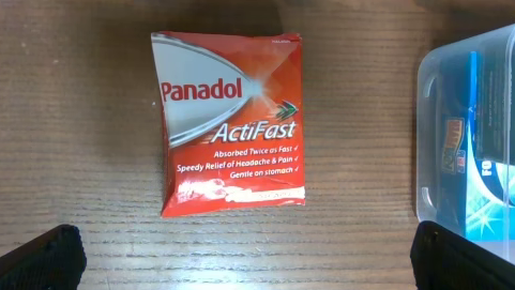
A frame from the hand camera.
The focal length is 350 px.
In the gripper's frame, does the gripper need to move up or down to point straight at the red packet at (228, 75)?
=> up
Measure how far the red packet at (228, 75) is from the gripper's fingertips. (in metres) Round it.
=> around 0.08 metres
